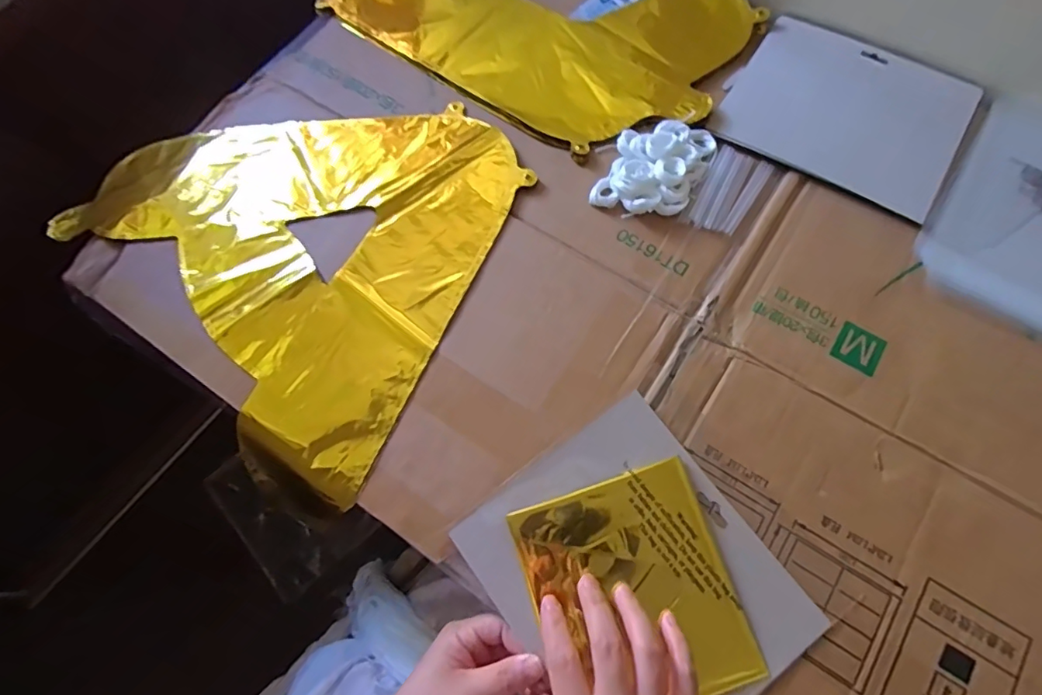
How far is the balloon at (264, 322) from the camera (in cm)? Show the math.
Endpoints: (62, 211), (354, 503)
Physical size ≈ 33.9 cm
Size in pixels = √((354 - 62)² + (503 - 211)²) = 413 px
Focal length ≈ 530 px
Distance from the camera = focal length × physical size / size in pixels = 530 × 33.9 / 413 = 43.5 cm
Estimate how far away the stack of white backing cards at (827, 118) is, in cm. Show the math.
Endpoints: (732, 75), (949, 169)
Physical size ≈ 20.7 cm
Size in pixels = √((949 - 732)² + (169 - 75)²) = 236 px
Distance from the camera = focal length × physical size / size in pixels = 530 × 20.7 / 236 = 46.5 cm
